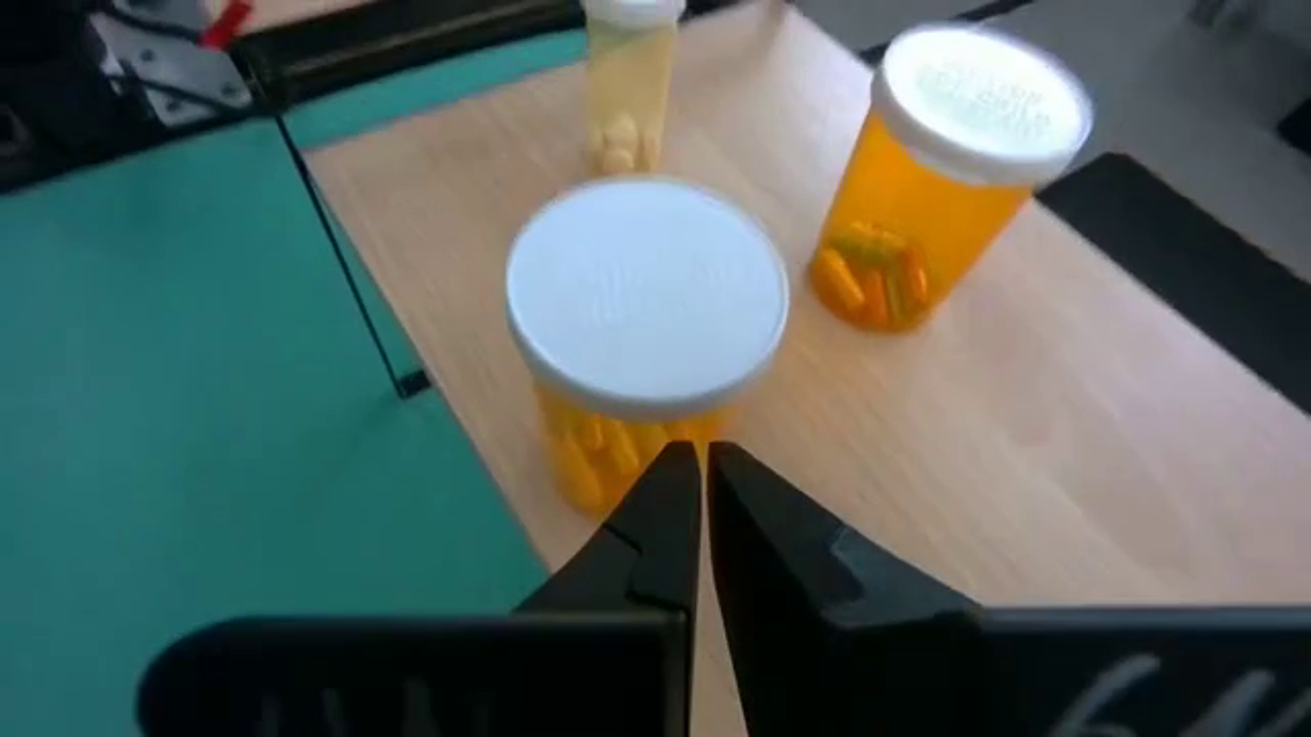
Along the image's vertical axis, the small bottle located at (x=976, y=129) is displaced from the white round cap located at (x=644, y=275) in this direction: up.
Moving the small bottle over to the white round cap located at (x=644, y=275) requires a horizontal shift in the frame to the left.
